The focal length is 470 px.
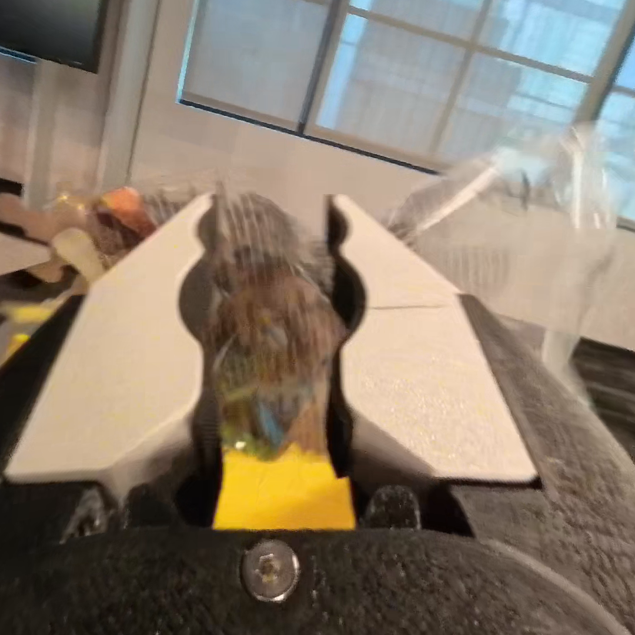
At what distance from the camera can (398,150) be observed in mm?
2654

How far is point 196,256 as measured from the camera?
0.102 m

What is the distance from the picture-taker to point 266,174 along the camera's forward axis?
2.595 meters

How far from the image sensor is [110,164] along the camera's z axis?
2192mm

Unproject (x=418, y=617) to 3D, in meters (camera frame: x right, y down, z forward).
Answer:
(0.009, 0.028, 0.054)

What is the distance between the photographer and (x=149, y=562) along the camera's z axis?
5.4cm

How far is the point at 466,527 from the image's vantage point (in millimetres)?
65

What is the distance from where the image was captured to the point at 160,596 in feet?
0.171

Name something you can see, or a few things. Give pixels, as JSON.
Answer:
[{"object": "clear film", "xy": [553, 202]}]

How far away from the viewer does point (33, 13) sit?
958 mm

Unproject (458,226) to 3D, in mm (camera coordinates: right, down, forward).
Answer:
(44, -32, 156)
